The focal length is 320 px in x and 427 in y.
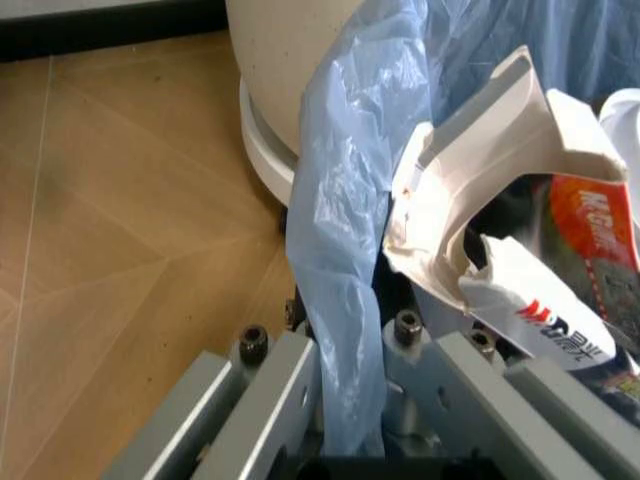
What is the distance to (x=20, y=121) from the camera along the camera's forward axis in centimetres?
60.1

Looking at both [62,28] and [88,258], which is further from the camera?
[62,28]

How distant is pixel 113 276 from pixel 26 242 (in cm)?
14.9

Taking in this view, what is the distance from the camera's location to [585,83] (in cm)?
15.9

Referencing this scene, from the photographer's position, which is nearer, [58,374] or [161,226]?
[58,374]

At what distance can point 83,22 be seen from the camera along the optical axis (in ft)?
2.182

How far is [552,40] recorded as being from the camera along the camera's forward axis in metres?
0.156

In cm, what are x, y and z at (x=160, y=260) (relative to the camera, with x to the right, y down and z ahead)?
(-24.6, 2.2, 50.7)

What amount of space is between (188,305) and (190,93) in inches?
14.22

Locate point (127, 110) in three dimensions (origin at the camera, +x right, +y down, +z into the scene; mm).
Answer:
(-374, -194, 634)

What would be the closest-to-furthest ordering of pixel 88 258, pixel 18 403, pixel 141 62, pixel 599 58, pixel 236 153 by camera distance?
pixel 599 58 < pixel 18 403 < pixel 88 258 < pixel 236 153 < pixel 141 62

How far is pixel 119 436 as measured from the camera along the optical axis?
15.87 inches

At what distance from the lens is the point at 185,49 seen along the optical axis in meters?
0.724

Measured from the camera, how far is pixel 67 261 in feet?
1.619

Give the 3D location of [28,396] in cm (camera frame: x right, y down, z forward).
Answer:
(-37.1, 14.9, 41.3)

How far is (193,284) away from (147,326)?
76 millimetres

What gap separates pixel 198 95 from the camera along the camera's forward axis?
667 mm

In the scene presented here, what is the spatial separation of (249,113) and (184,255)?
198 millimetres

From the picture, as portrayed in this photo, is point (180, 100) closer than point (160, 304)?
No

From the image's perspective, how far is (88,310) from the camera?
465 millimetres

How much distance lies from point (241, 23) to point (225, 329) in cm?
30.4

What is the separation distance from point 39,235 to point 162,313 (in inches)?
9.14

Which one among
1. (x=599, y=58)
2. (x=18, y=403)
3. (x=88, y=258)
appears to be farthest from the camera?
(x=88, y=258)
